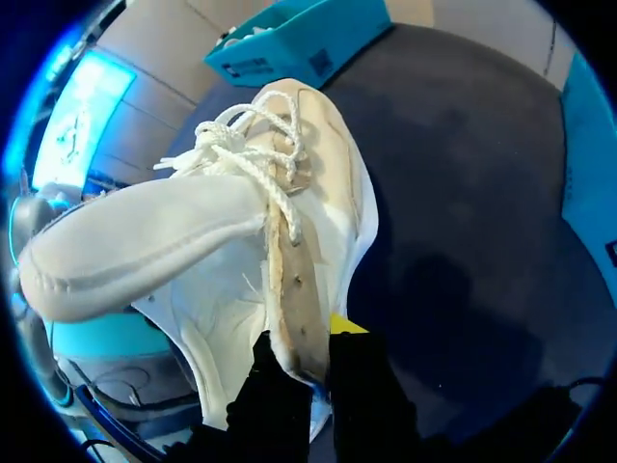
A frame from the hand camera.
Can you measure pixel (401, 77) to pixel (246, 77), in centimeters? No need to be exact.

35 centimeters.

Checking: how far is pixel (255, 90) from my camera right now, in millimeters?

368 millimeters.

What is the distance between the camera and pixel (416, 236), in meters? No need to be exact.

0.19 meters.

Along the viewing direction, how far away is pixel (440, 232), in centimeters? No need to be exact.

18 centimeters.

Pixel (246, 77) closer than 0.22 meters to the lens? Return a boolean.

False

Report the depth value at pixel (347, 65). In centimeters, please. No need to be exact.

27 centimeters.

